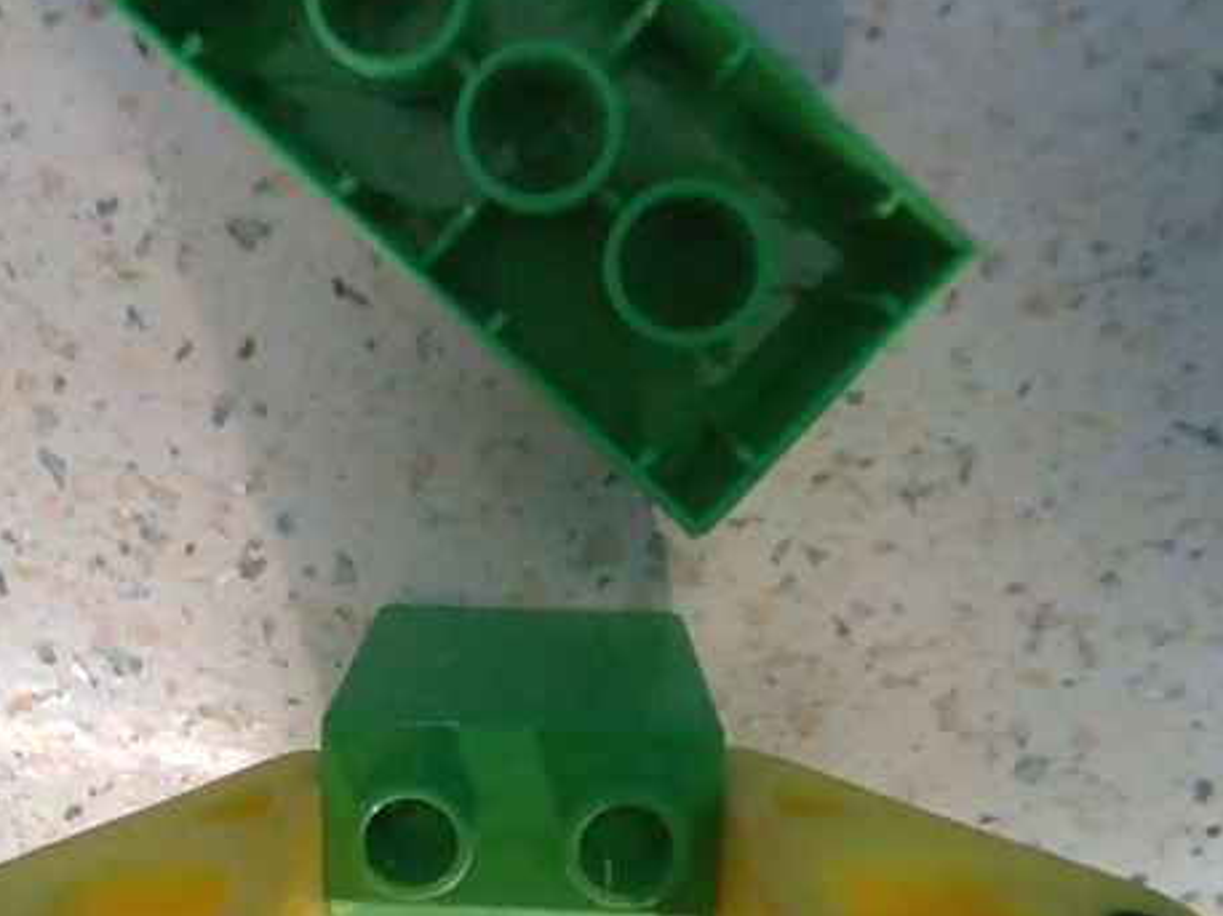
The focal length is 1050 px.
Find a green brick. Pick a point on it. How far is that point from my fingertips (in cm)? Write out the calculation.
Where the fingertips would meet: at (521, 810), depth: about 9.3 cm
Green brick: at (522, 759), depth: about 8.2 cm
Forward = object depth - fingertip depth = 8.2 - 9.3 = -1.1 cm
Right of the fingertips: about 0.0 cm
Down from the fingertips: about -0.8 cm
Distance = sqrt(forward^2 + right^2 + down^2) = sqrt((-1.1)^2 + 0.0^2 + (-0.8)^2) = 1.4 cm
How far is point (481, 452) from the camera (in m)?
0.11
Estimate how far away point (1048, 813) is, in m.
0.11
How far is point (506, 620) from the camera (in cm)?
10.5
